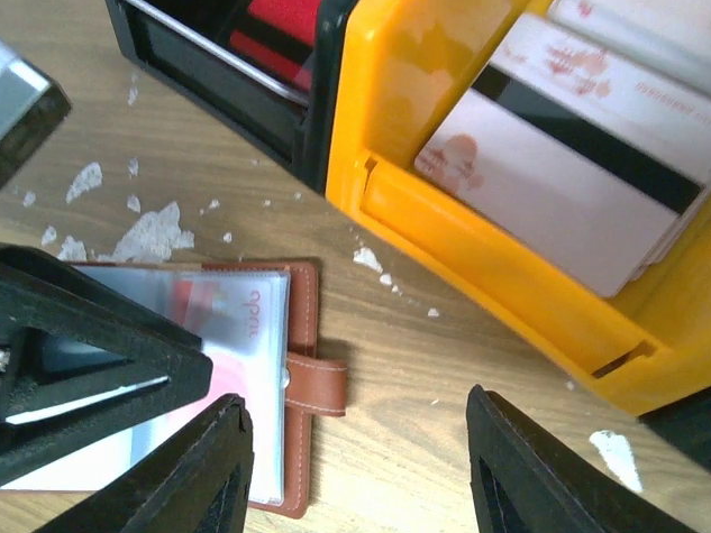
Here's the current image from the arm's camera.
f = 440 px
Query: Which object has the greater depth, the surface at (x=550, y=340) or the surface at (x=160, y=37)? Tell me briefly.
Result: It's the surface at (x=160, y=37).
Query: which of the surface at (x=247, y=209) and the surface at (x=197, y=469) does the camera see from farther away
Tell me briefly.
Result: The surface at (x=247, y=209) is deeper.
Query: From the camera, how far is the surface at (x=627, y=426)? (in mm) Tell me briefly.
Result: Somewhere near 152 millimeters.
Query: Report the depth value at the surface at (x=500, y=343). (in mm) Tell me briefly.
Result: 166 millimeters, roughly.
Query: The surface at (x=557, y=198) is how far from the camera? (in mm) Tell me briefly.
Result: Depth: 155 millimeters.
